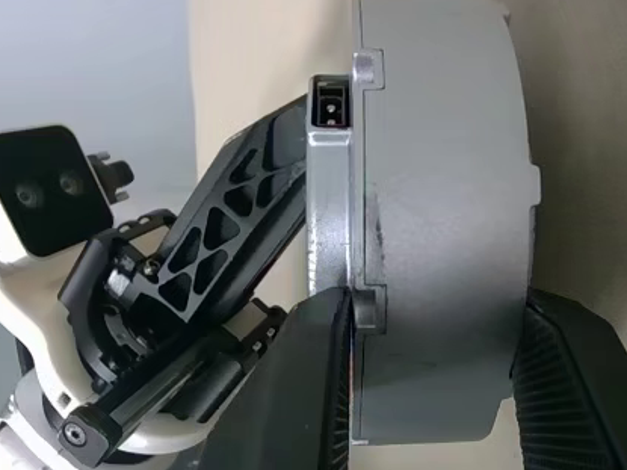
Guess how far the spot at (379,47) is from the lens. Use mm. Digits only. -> 92
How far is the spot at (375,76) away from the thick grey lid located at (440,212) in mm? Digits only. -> 23
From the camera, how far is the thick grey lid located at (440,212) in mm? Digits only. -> 84
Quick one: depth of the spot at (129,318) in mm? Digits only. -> 169
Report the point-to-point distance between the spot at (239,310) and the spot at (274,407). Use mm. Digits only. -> 97
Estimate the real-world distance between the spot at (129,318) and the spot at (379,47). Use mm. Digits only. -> 111
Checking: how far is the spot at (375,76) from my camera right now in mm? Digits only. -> 90
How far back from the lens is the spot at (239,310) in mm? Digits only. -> 163
